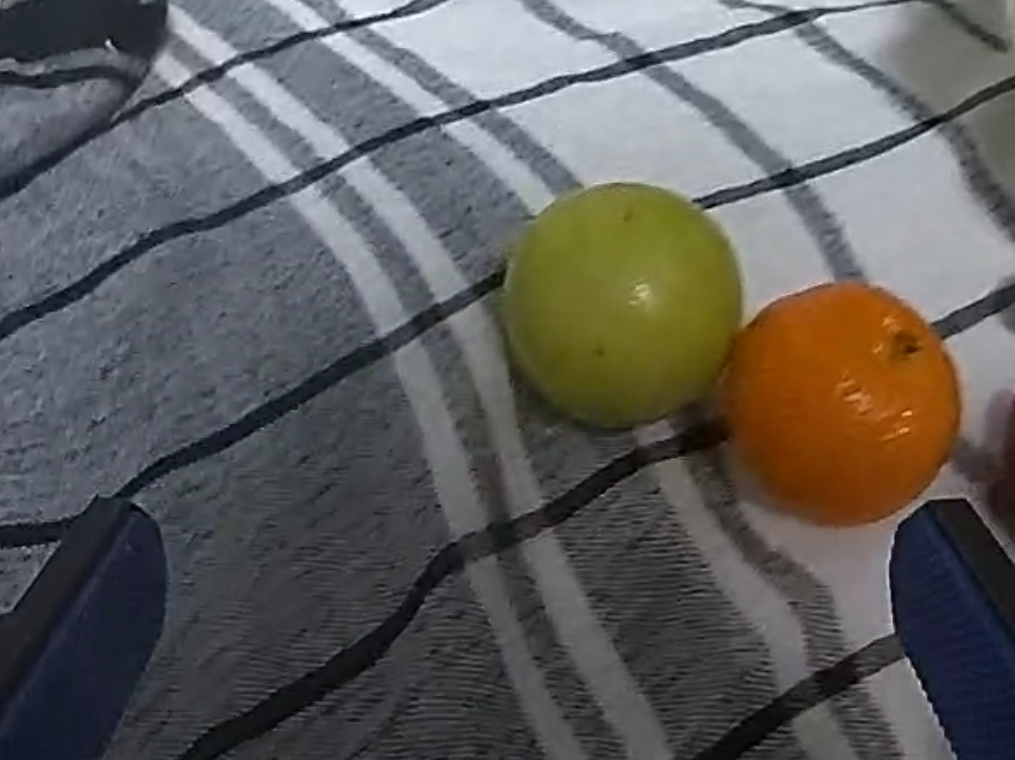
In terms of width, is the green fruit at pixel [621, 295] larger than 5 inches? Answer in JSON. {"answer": false}
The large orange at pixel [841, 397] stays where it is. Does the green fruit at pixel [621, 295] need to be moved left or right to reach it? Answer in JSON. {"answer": "right"}
